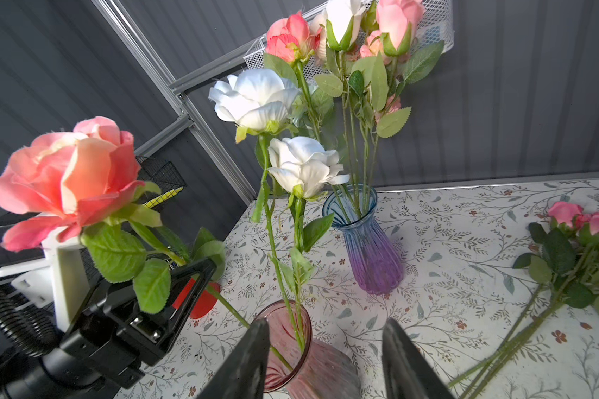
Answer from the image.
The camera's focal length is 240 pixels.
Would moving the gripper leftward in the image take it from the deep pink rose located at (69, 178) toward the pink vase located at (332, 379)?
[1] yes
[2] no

2

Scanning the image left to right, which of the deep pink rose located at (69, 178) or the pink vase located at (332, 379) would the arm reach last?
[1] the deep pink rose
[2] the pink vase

2

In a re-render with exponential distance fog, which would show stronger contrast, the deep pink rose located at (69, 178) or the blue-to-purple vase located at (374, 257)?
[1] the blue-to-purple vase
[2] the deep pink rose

2

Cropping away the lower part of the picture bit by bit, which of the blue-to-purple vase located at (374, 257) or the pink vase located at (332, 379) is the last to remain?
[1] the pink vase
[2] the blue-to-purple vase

2

